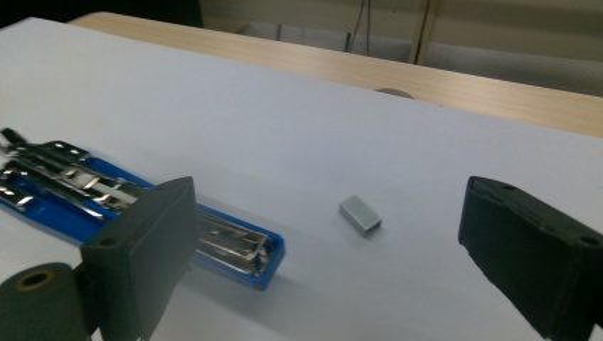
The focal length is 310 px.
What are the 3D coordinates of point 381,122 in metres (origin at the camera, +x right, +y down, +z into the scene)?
(0.065, -0.038, 0.249)

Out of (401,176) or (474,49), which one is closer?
(401,176)

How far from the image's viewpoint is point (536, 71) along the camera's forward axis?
1.165 metres

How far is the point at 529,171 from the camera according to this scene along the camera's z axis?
0.665 ft

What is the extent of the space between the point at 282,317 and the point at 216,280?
41 mm

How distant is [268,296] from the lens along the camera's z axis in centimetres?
15.7

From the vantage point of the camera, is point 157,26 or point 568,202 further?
point 157,26

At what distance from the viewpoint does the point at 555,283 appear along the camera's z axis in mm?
64

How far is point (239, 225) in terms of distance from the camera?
0.472 feet

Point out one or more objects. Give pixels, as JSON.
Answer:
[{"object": "stapler", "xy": [128, 213]}]

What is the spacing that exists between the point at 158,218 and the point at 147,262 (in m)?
0.010

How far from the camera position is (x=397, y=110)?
26.0 cm

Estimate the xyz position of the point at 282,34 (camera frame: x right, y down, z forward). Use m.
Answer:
(-0.097, -0.707, 1.611)

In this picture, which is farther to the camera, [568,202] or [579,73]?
[579,73]

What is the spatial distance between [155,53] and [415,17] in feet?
3.863

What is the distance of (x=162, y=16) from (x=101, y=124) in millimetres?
976

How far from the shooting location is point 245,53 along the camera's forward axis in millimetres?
397

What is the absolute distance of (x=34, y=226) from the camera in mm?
196
